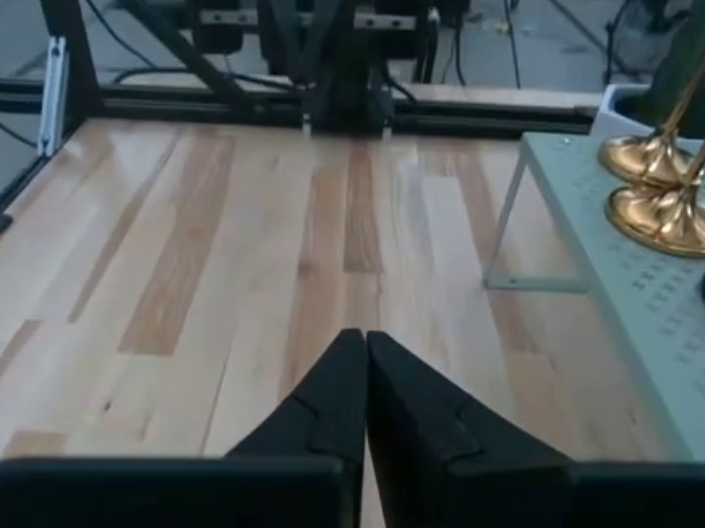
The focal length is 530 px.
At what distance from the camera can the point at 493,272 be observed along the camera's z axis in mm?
510

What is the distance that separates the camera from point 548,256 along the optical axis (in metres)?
0.534

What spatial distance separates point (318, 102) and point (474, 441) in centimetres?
68.3

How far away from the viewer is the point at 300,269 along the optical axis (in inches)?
19.51

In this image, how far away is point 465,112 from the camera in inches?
29.43

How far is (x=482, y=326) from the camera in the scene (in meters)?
0.457

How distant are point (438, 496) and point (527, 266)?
487mm

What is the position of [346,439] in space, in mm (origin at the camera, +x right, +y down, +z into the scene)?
(-1, 21, 63)

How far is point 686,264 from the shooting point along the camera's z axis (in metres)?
0.293

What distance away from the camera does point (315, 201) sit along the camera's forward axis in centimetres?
58.3

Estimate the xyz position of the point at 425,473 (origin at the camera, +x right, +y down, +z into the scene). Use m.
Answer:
(0.009, 0.025, 0.065)

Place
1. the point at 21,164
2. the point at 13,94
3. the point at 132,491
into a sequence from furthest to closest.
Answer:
the point at 13,94
the point at 21,164
the point at 132,491

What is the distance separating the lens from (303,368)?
1.337 ft

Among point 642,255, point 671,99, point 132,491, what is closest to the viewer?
point 132,491

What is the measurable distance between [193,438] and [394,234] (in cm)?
28.5

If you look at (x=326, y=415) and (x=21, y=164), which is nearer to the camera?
(x=326, y=415)

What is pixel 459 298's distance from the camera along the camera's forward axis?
0.480 metres

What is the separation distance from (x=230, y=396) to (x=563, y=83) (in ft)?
10.118

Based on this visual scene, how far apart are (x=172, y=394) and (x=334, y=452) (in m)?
0.352

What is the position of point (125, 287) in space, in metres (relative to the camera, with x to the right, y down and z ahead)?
(-0.202, 0.021, 0.458)

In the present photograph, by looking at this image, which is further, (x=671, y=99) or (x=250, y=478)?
(x=671, y=99)

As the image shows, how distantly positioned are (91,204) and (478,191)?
429 mm

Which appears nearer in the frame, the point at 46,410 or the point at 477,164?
the point at 46,410
